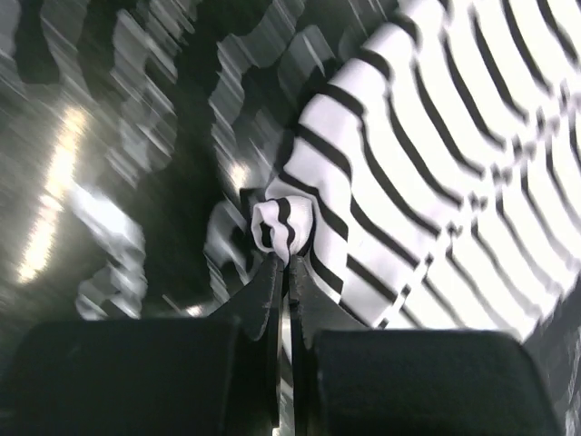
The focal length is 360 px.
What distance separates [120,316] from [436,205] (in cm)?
15.2

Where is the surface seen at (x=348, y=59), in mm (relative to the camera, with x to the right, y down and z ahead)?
(23, -67, 146)

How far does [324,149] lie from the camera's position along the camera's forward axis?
14.6cm

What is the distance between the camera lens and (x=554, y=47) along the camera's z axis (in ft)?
0.56

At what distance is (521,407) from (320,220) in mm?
125

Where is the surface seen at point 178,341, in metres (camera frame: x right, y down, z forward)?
(-0.013, 0.014, 0.040)

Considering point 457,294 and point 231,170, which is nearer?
point 231,170

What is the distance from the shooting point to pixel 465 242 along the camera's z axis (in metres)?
0.19

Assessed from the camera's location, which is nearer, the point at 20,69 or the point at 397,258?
the point at 20,69

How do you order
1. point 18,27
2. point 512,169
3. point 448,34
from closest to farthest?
1. point 18,27
2. point 448,34
3. point 512,169

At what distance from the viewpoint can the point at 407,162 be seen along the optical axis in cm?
16.3

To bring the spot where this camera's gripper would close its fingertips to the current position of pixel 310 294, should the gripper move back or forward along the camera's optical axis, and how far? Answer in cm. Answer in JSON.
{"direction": "back", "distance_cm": 5.1}

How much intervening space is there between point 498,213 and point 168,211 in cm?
17.1

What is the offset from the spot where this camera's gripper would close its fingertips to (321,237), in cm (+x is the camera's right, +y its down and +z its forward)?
(1.5, -1.2, 0.6)

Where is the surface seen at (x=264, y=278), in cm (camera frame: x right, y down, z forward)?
(-0.9, 1.8, 11.2)

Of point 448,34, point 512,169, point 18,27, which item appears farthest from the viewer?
point 512,169

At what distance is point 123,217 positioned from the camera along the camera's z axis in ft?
0.44

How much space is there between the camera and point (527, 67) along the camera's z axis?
0.17 meters

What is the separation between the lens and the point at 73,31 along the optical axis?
115mm

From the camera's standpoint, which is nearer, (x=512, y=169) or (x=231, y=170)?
(x=231, y=170)

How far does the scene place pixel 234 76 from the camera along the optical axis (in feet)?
0.44

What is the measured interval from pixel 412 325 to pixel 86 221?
15.9 centimetres

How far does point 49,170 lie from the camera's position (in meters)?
0.12

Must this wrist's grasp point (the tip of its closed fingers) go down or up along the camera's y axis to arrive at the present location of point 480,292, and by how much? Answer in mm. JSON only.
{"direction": "down", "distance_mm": 21}

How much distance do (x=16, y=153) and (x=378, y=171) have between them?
13.7cm

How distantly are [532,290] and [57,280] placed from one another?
0.25 meters

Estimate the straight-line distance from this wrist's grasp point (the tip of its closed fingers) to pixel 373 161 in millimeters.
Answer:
60
